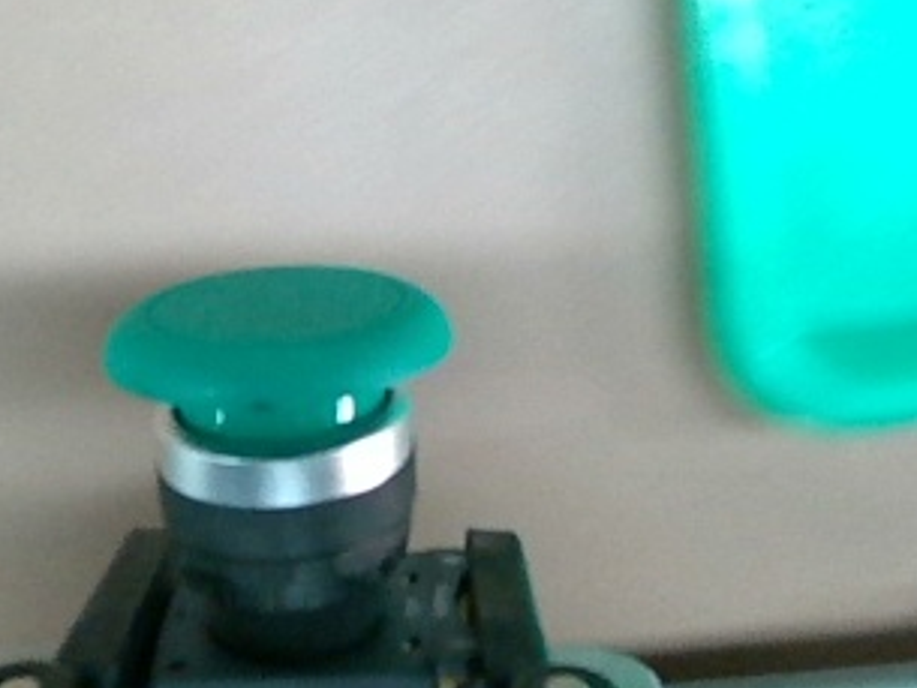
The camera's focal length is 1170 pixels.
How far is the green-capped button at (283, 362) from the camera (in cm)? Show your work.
True size ≈ 3.8 cm
Edge pixels: (106, 362), (437, 362)
Size in pixels = 437 - 106 = 331 px
Distance from the camera = focal length × true size / size in pixels = 1170 × 3.8 / 331 = 13.4 cm
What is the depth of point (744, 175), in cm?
28.1
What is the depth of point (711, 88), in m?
0.27
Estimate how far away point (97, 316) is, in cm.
27.5
